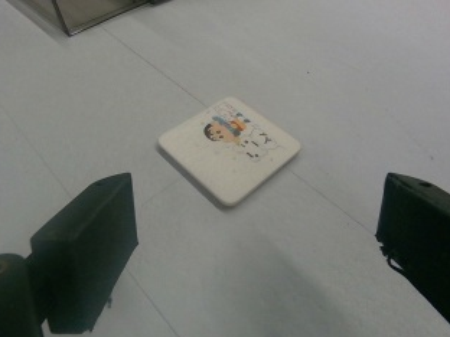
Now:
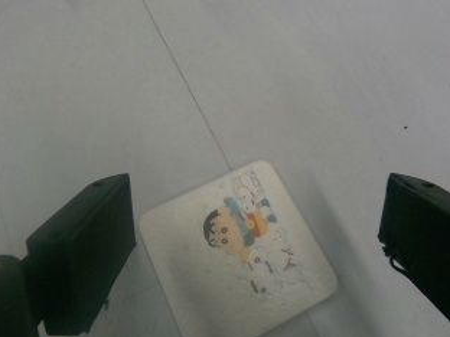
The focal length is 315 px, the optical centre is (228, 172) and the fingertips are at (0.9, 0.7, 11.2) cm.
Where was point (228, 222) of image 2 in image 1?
[219, 128]
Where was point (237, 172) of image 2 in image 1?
[214, 104]
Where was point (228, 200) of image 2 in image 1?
[215, 118]
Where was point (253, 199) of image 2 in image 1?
[231, 114]
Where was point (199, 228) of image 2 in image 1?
[201, 134]
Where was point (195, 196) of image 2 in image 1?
[192, 120]
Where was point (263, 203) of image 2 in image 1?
[238, 115]
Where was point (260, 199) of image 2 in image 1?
[235, 113]
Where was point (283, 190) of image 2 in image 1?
[247, 107]
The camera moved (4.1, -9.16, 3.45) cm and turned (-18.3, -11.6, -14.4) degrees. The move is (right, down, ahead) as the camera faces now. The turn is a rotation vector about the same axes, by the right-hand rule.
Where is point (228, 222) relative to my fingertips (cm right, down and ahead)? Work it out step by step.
Match in image 1: (219, 128)
Lens distortion: small
Without the rotation = (219, 128) rotated by (18.3, 11.6, 14.4) degrees = (312, 23)
Shift in y = 23 − 222 = -199 px
Pixels from centre = 23 − 172 = -149 px
Depth = (focal length × move down − pixels from centre × move ahead) ÷ shift = (315 × (-9.16) − (-149) × 3.45) ÷ (-199) = (-2885.4 − (-514.05)) ÷ (-199) = -2371.35 ÷ (-199) = 11.9 cm
Right of the camera = (x − centre x) × depth ÷ focal length = (228 − 228) × 11.9 ÷ 315 = 0.0 cm
Down from the camera = (y − centre y) × depth ÷ focal length = (222 − 172) × 11.9 ÷ 315 = 1.9 cm
From the fingertips = (right, down, depth) − fingertips = (0.0, 1.9, 11.9) − (0.9, 0.7, 11.2) = (-0.9, 1.2, 0.7) cm
Is that point where the fingertips would close? maybe
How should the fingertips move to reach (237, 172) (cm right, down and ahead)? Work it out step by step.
Match in image 1: (214, 104)
Lens distortion: small
Without the rotation = (214, 104) rotated by (18.3, 11.6, 14.4) degrees = (315, -8)
Shift in y = -8 − 172 = -180 px
Pixels from centre = -8 − 172 = -180 px
Depth = (focal length × move down − pixels from centre × move ahead) ÷ shift = (315 × (-9.16) − (-180) × 3.45) ÷ (-180) = (-2885.4 − (-621)) ÷ (-180) = -2264.4 ÷ (-180) = 12.6 cm
Right of the camera = (x − centre x) × depth ÷ focal length = (237 − 228) × 12.6 ÷ 315 = 0.4 cm
Down from the camera = (y − centre y) × depth ÷ focal length = (172 − 172) × 12.6 ÷ 315 = 0.0 cm
From the fingertips = (right, down, depth) − fingertips = (0.4, 0.0, 12.6) − (0.9, 0.7, 11.2) = (-0.5, -0.7, 1.4) cm
Is that point where the fingertips would close? no
